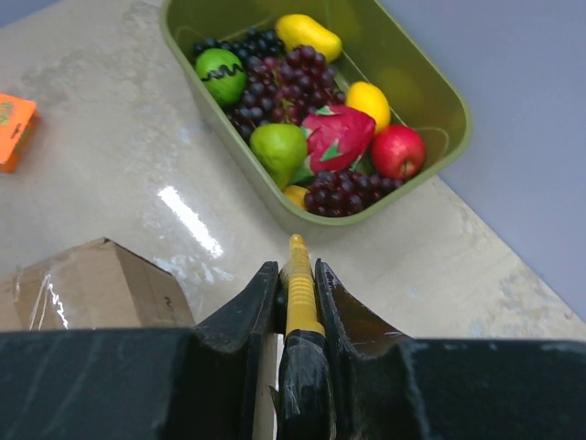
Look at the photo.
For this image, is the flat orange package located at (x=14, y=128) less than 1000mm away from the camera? yes
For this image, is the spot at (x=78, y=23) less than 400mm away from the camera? no
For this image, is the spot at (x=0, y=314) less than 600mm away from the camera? yes
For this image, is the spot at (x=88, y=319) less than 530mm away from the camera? yes
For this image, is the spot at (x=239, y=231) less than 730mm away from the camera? yes
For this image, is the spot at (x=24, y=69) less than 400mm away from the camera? no
